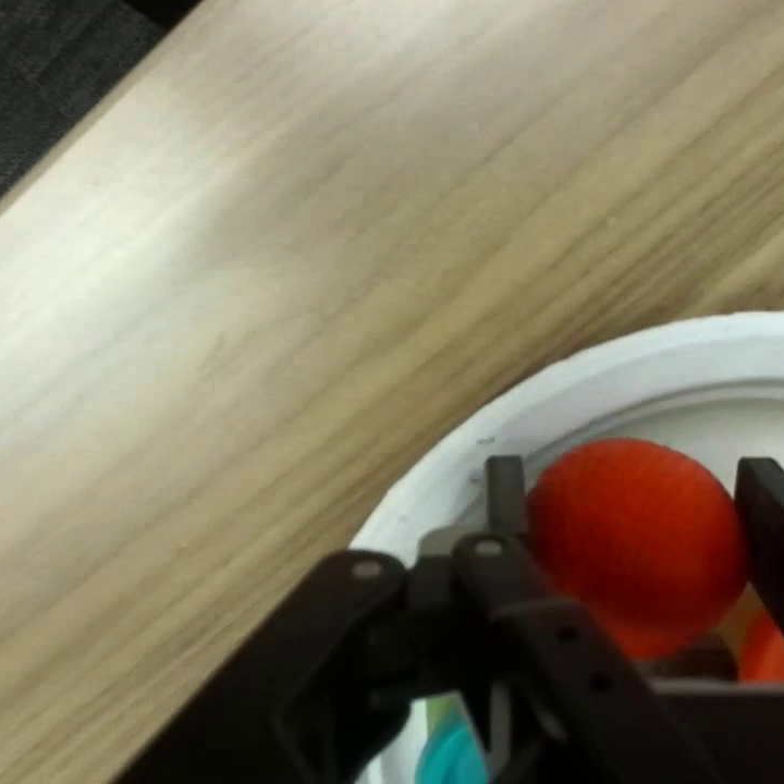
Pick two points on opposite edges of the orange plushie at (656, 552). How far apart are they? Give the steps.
Actual size ≈ 4.4 cm
Endpoints: (560, 458), (724, 618)
Size in the image = √((724 − 560)² + (618 − 458)²) = 229 px
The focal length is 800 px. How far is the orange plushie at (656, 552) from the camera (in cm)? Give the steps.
Depth = focal length × actual size / size in the image = 800 × 4.4 / 229 = 15.4 cm
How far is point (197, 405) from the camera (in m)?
0.19
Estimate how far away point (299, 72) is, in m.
0.18
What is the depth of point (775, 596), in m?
0.15
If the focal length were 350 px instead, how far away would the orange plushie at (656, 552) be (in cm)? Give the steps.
Depth = focal length × actual size / size in the image = 350 × 4.4 / 229 = 6.7 cm
